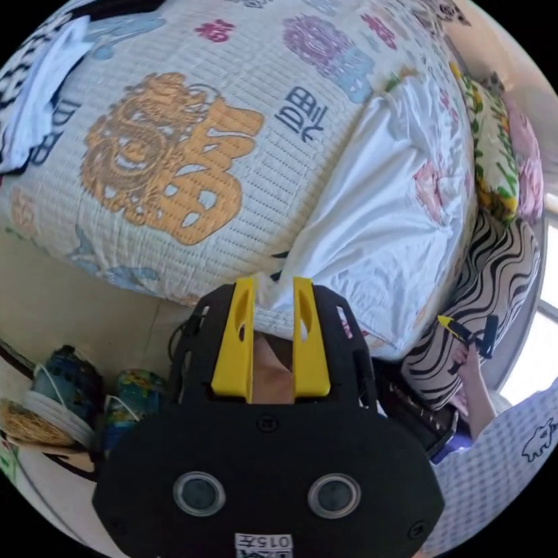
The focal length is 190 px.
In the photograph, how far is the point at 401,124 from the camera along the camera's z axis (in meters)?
0.270

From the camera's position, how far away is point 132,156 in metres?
0.140

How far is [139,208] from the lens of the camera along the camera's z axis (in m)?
0.162

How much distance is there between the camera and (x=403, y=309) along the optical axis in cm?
48.1

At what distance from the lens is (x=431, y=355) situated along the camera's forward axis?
2.073 ft

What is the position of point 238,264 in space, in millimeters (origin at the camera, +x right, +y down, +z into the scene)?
(-51, -18, 237)

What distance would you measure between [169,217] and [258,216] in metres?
0.106

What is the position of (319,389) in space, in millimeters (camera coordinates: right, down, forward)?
(15, 40, 62)

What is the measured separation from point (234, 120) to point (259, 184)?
0.087 meters

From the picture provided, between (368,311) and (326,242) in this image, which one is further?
(368,311)

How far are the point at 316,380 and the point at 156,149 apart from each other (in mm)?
246

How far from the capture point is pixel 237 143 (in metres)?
0.185

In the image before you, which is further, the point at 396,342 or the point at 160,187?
the point at 396,342

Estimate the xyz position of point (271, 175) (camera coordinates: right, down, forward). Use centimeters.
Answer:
(-0.9, -12.8, 21.6)

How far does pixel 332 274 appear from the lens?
0.998 feet

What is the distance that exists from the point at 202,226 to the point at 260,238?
0.073 metres

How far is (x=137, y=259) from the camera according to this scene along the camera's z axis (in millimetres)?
185

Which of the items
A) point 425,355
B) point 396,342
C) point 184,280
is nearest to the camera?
point 184,280

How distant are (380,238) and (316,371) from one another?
33.8 centimetres

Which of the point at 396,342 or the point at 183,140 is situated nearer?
the point at 183,140

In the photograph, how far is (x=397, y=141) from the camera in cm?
27.7

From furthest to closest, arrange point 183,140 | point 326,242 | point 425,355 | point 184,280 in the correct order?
point 425,355, point 326,242, point 184,280, point 183,140

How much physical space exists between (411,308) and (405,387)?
0.484m
